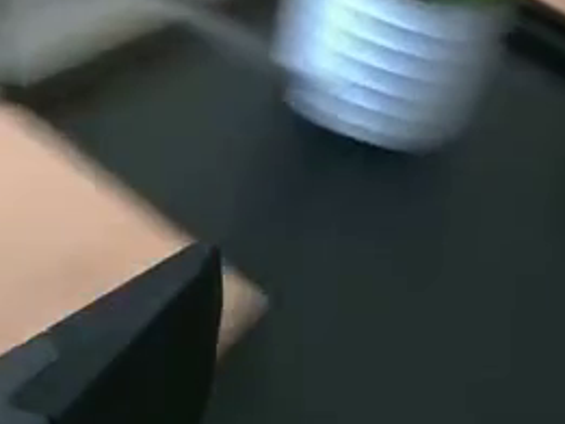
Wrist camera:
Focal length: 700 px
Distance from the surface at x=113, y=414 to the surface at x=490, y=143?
~512 millimetres
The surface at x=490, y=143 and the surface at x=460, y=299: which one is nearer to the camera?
the surface at x=460, y=299
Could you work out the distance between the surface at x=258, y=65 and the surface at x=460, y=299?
~246 millimetres
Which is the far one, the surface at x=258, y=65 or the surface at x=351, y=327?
the surface at x=258, y=65
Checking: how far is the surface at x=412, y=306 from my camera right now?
~426 millimetres
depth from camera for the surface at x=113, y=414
~72 millimetres
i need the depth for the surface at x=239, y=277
~420 millimetres
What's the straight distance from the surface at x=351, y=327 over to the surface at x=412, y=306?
~43 millimetres
